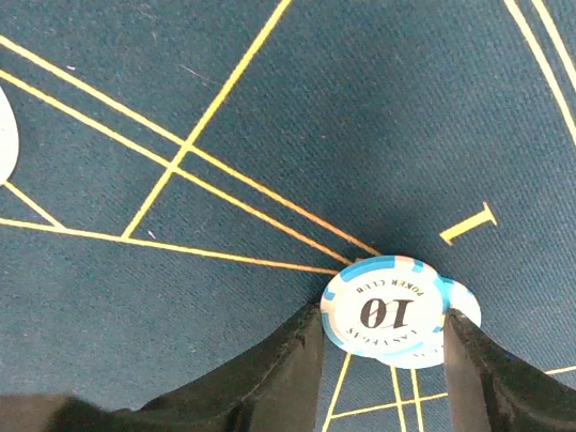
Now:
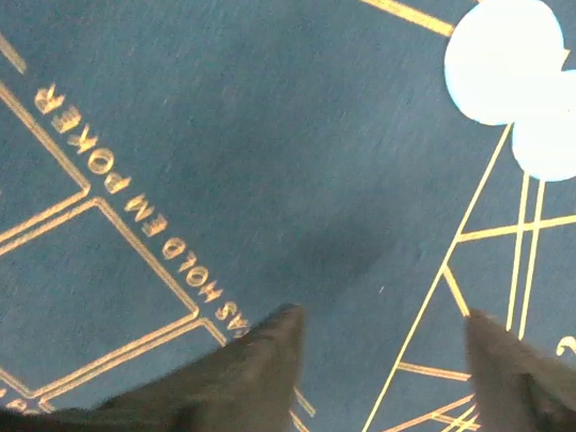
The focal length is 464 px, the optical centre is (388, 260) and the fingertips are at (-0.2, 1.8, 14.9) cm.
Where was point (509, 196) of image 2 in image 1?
[377, 383]
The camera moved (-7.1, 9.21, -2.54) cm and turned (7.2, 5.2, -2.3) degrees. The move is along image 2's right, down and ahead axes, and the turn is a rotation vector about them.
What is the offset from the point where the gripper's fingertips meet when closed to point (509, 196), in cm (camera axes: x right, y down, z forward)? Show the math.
Match in image 1: (377, 383)
Lens distortion: small
Corrected for the turn = (377, 383) rotated by (-7.2, -5.2, 2.3) degrees = (327, 448)
Shift in y = 448 - 196 = 252 px
Pixels from centre = 448 - 260 = 188 px
Depth = (focal length × move down - pixels from centre × move ahead) / shift = (464 × 9.21 - 188 × (-2.54)) / 252 = (4273.44 - (-477.52)) / 252 = 4750.96 / 252 = 18.9 cm
Right of the camera = (x - centre x) × depth / focal length = (509 - 388) × 18.9 / 464 = 4.9 cm
Down from the camera = (y - centre y) × depth / focal length = (196 - 260) × 18.9 / 464 = -2.6 cm
From the fingertips = (right, down, depth) - fingertips = (4.9, -2.6, 18.9) - (-0.2, 1.8, 14.9) = (5.1, -4.4, 4.0) cm
Between the fingers? no
